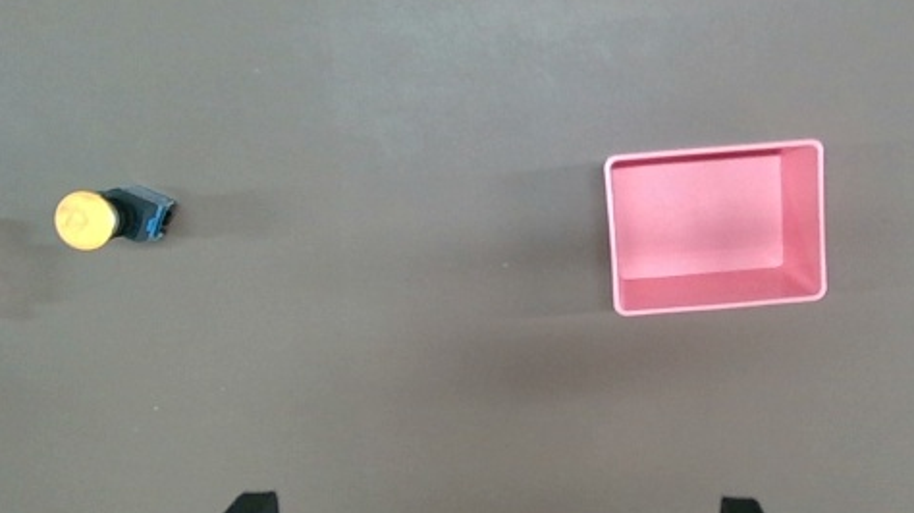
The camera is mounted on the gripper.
Input: Before I do anything, I need to know how wide the yellow button is. Report lengths in inches. Tell me briefly.
Output: Approximately 1.6 in.
Input: What's the camera's distance to the yellow button, in inches? Answer in a sentence.
Output: I'd estimate 19.2 in.
